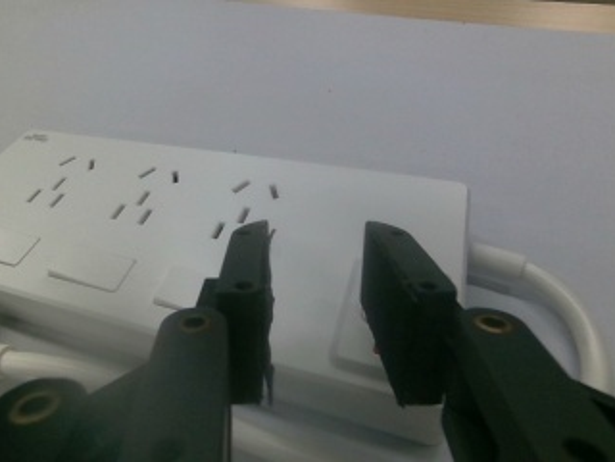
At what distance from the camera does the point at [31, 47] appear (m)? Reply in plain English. From where the picture was taken, the point at [31, 47] is about 0.340 meters away.
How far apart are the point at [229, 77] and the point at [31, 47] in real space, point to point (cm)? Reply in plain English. From the point at [229, 77] to the point at [31, 47] it is 20.3 centimeters.
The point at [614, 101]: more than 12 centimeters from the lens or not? yes
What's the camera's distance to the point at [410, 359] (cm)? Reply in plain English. The point at [410, 359] is at a depth of 7.5 centimeters.
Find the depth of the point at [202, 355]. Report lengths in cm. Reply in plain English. The estimated depth of the point at [202, 355] from the camera is 6.2 centimeters.
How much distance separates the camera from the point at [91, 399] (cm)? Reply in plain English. The distance between the lens and the point at [91, 399] is 5.8 centimeters.
